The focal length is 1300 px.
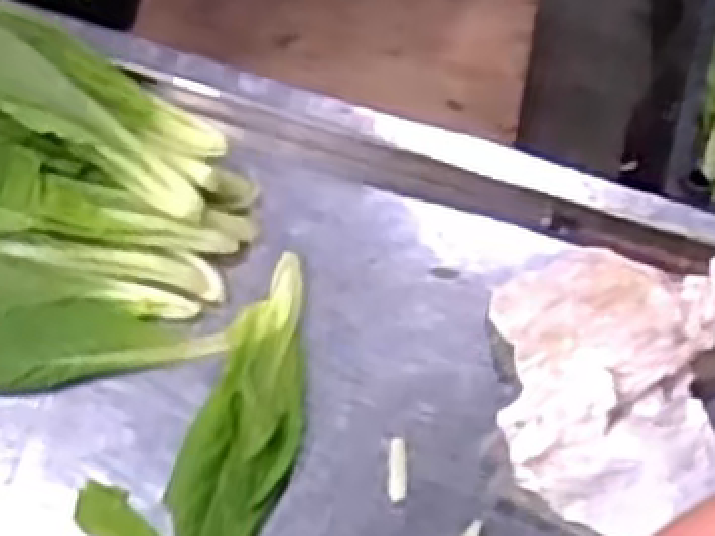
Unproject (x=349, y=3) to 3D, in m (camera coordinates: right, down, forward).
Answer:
(-0.010, -0.291, 1.436)

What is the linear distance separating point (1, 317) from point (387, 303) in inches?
7.27

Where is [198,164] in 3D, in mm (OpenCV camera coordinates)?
(-75, -49, 609)

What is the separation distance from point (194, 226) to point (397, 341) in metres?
0.111

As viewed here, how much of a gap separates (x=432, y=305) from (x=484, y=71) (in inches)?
34.04

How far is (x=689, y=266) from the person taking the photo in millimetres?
660

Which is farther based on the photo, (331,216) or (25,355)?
(331,216)

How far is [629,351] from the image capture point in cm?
60.7

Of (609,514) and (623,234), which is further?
(623,234)

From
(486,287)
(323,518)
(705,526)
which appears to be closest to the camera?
(705,526)

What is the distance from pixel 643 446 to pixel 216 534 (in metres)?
0.195

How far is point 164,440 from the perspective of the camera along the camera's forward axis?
0.588 metres

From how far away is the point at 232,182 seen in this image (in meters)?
0.635

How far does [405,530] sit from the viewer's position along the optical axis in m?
0.582

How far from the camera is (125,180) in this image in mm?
607

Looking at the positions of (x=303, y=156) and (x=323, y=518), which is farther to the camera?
(x=303, y=156)

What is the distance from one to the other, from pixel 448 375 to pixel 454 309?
0.034 m

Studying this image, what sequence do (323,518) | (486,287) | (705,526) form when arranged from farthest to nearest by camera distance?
(486,287)
(323,518)
(705,526)

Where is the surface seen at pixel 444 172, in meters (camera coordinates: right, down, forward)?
(0.043, -0.048, 0.662)

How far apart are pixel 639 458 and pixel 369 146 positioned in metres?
0.203

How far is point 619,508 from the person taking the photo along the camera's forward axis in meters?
0.587

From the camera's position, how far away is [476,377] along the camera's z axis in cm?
62.5

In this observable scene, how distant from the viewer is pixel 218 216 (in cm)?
62.6
